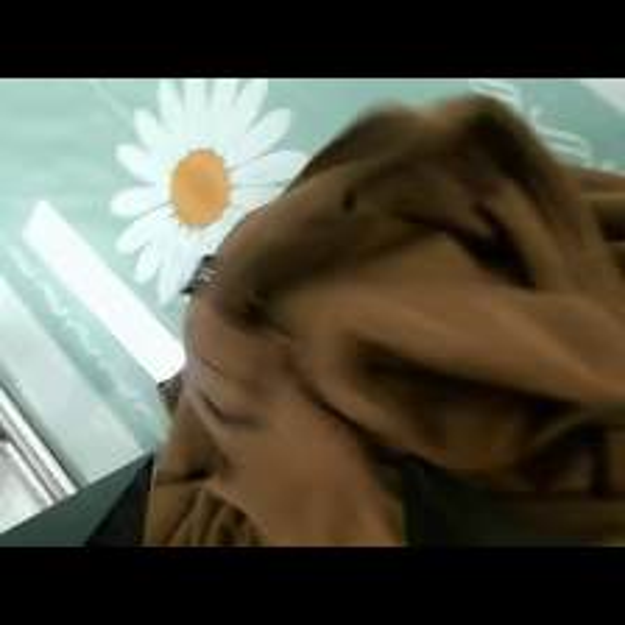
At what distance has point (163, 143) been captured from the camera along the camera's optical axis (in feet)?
1.132

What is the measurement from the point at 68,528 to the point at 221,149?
234 millimetres

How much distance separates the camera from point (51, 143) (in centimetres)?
39.1

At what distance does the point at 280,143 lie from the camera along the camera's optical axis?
1.006 ft

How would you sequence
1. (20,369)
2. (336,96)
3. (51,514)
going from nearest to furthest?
(51,514), (336,96), (20,369)

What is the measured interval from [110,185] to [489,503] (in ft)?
0.952

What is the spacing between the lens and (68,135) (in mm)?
382

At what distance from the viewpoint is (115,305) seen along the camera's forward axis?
14.85 inches

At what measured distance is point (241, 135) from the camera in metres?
0.318

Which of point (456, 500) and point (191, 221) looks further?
point (191, 221)

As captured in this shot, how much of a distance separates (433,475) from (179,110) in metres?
0.245

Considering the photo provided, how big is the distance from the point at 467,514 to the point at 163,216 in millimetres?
252

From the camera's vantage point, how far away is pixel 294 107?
300 mm

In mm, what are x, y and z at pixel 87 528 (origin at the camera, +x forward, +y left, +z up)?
(142, 41, -40)

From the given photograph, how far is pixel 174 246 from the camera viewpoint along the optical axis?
0.349 meters

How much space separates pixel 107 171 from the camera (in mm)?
369

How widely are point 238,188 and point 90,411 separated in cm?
17.2

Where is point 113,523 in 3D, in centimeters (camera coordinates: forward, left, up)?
(15.7, 3.9, -4.3)

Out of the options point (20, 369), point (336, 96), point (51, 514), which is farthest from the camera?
point (20, 369)

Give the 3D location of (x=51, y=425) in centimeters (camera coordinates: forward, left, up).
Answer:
(42.1, 14.5, -5.2)

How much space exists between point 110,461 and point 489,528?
296 millimetres

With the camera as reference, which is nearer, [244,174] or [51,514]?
[51,514]
